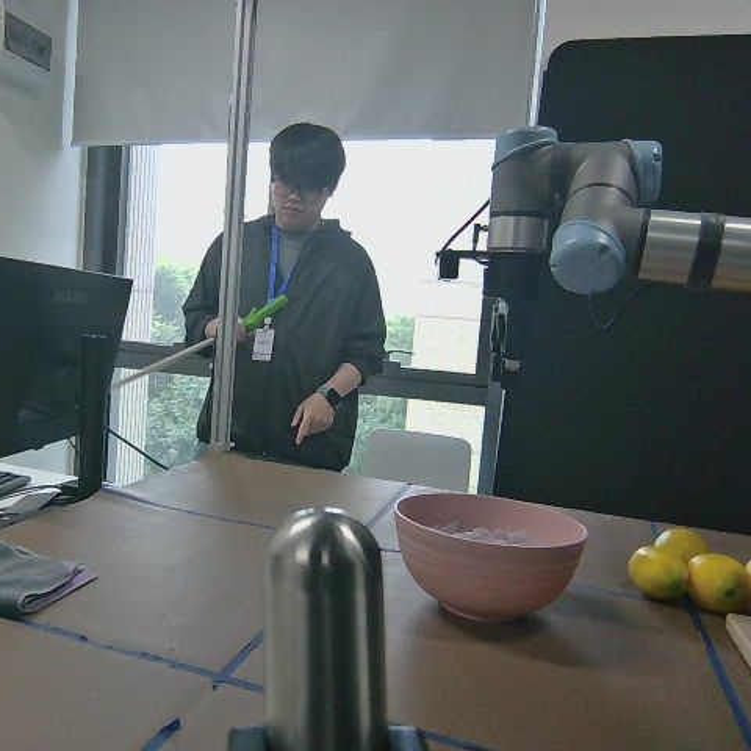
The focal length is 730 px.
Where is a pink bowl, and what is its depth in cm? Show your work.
Location: (485, 579)
Edge pixels: (399, 541), (572, 574)
Apparent span = √((572 - 399)² + (574 - 541)²) = 176 px
Real span ≈ 16.7 cm
Depth = focal length × real span / apparent span = 730 × 16.7 / 176 = 69.3 cm
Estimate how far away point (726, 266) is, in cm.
73.9
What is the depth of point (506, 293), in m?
0.93
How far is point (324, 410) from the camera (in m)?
1.90
